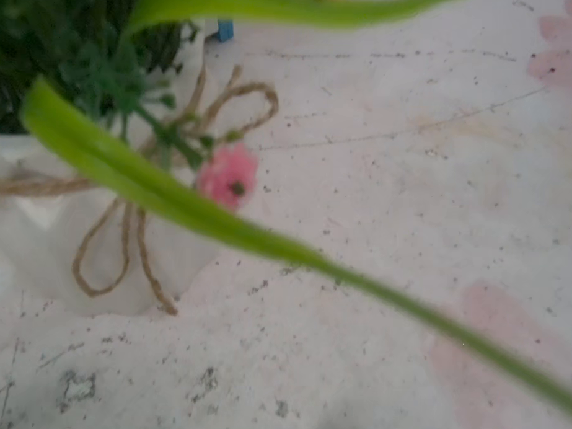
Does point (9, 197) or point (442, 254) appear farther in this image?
point (442, 254)

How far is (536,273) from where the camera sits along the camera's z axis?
0.171 meters

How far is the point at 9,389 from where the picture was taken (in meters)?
0.133

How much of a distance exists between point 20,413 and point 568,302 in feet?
0.652

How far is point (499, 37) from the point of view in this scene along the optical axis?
259 millimetres

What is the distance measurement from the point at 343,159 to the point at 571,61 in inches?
5.86

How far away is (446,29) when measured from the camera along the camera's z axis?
262 millimetres

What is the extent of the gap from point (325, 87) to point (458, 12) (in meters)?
0.110

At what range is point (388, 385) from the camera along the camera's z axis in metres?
0.142

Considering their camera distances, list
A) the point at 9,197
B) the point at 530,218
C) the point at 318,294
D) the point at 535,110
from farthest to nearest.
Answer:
the point at 535,110
the point at 530,218
the point at 318,294
the point at 9,197

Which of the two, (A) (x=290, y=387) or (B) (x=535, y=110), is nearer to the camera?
(A) (x=290, y=387)

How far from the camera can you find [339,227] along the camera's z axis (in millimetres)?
178

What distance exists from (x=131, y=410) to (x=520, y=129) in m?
0.209

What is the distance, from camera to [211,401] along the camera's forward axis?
0.135 metres

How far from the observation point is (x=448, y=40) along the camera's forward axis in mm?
256

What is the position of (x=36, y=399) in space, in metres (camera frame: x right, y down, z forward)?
(-0.085, 0.059, 0.131)

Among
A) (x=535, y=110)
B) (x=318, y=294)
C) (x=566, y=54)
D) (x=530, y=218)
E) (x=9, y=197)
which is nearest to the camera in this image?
(x=9, y=197)

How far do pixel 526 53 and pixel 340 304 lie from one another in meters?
0.187

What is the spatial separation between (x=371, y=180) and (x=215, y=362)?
10.2 cm

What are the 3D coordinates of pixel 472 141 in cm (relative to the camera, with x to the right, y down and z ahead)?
(8.7, -3.2, 21.0)

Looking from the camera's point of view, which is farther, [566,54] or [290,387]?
[566,54]

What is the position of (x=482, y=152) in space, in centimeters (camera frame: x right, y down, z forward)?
(9.0, -2.6, 20.6)

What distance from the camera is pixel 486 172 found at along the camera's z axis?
200 millimetres
